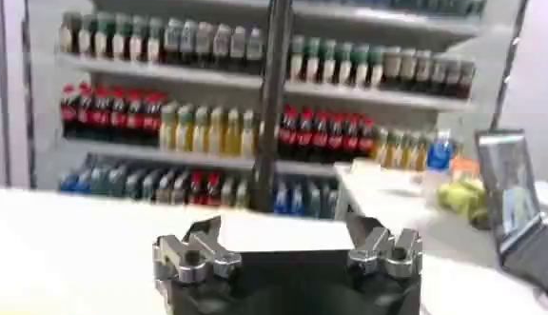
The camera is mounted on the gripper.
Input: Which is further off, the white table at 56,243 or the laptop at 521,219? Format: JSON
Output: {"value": "laptop"}
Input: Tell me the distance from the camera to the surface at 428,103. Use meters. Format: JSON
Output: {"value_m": 1.37}
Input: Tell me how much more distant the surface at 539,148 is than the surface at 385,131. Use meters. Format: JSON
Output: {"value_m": 0.51}
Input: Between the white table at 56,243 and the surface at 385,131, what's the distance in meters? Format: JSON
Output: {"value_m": 1.23}
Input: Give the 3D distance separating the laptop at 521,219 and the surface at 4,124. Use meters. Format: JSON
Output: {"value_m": 2.58}
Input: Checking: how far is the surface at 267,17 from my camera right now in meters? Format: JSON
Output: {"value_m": 1.32}
